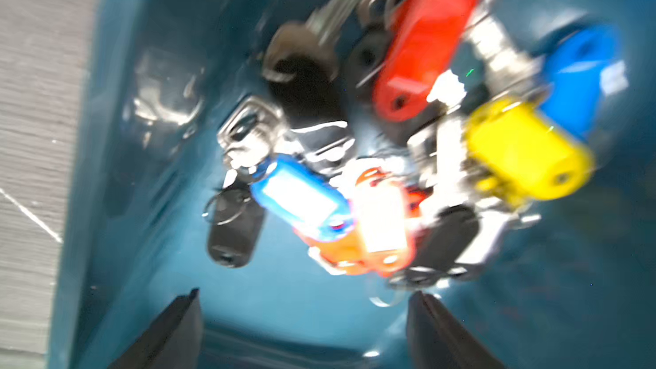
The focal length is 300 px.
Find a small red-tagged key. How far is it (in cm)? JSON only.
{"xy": [431, 18], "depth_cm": 8.7}
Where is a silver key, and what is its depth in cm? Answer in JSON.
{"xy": [306, 39], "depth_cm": 9.8}
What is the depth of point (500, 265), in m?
0.132
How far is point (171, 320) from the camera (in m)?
0.079
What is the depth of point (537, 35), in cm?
9.9
